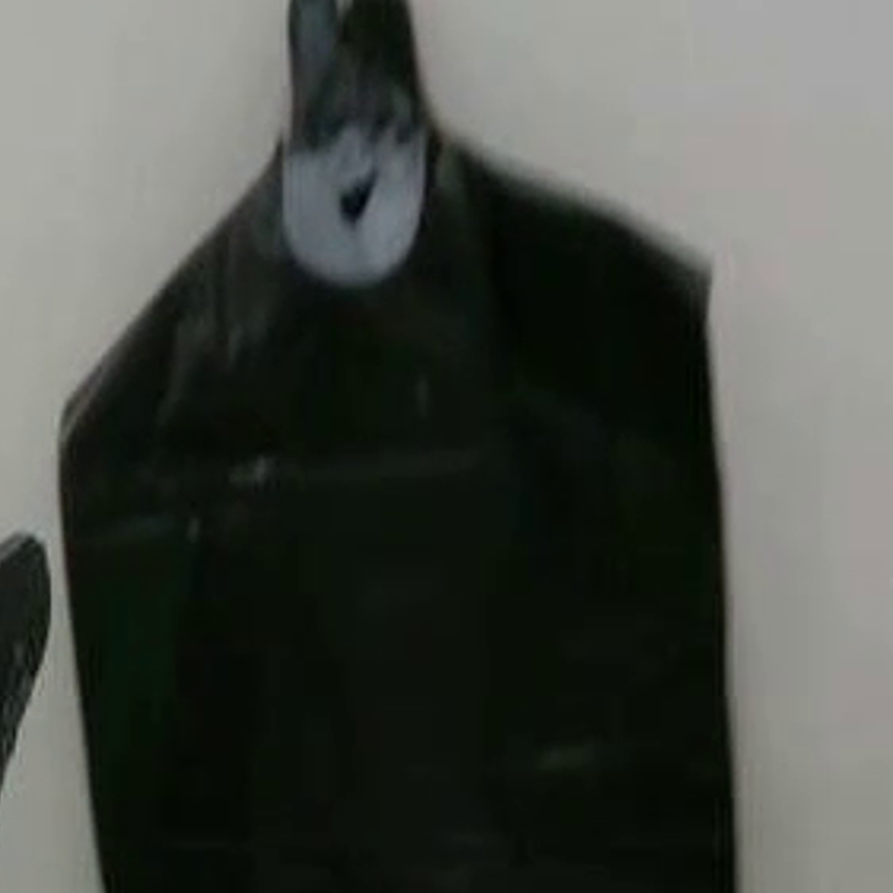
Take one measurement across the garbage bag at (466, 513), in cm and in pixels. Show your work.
Physical size ≈ 30.4 cm
Edge pixels: (64, 541), (721, 496)
Size in the image = √((721 - 64)² + (541 - 496)²) = 659 px
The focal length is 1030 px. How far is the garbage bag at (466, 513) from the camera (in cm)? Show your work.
Distance = focal length × physical size / size in the image = 1030 × 30.4 / 659 = 47.5 cm
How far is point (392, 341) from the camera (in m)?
0.461
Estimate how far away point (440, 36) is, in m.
0.478
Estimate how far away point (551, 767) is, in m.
0.488
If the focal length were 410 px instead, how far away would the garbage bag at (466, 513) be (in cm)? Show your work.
Distance = focal length × physical size / size in the image = 410 × 30.4 / 659 = 18.9 cm
